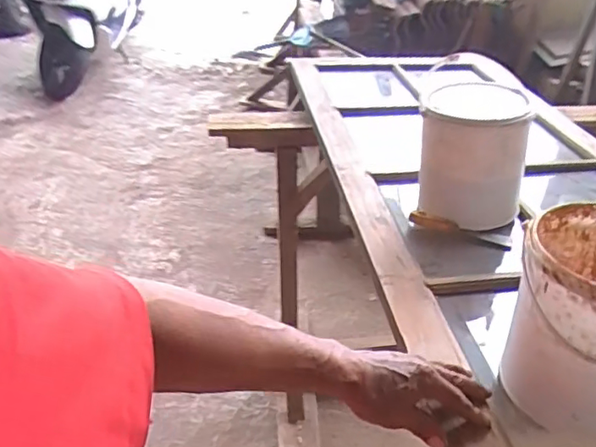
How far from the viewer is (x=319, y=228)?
249.8 centimetres

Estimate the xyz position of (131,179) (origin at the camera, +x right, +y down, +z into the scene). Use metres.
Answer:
(-0.762, -0.205, 2.782)

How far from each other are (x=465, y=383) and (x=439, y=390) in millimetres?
49

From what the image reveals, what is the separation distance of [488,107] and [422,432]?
2.062ft

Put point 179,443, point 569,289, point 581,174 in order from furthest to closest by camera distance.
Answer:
point 179,443, point 581,174, point 569,289

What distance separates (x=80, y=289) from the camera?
354mm

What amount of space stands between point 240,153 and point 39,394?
2456 millimetres

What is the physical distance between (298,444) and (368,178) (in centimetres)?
82.5

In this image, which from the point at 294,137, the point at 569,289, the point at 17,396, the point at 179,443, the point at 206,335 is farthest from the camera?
the point at 179,443

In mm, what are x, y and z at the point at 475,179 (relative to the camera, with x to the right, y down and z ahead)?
(277, -70, 888)

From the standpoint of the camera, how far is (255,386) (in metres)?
0.501

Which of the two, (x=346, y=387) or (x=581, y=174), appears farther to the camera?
(x=581, y=174)

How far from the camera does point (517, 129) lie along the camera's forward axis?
2.801 feet

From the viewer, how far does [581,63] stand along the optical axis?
2.320 meters

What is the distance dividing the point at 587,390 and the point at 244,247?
1930 millimetres

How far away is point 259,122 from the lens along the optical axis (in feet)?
4.762

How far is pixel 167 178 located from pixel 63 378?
8.178 ft

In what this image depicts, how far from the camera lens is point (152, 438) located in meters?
1.568

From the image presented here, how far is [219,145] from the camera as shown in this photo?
283.6cm

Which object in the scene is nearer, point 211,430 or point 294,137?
point 294,137

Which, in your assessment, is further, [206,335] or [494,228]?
[494,228]

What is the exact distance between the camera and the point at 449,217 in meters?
0.949

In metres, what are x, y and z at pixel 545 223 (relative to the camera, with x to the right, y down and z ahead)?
(0.275, 0.000, 0.625)
